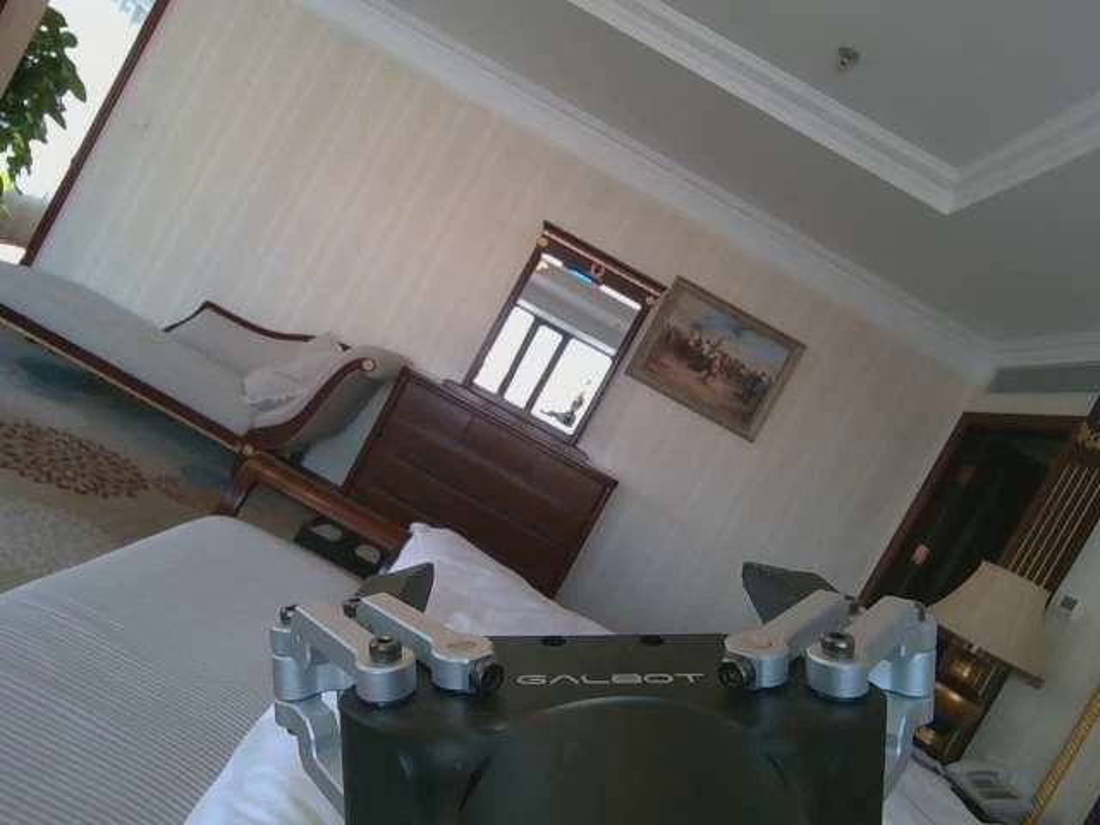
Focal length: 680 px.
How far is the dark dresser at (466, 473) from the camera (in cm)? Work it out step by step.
True size ≈ 113.6 cm
Opposite edges: (375, 426), (587, 536)
Size in the image = sqrt((587 - 375)^2 + (536 - 426)^2) = 239 px
Distance from the camera = focal length * true size / size in the image = 680 * 113.6 / 239 = 323.2 cm
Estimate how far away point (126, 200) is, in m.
3.593
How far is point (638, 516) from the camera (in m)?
3.731
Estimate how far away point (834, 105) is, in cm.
261.6
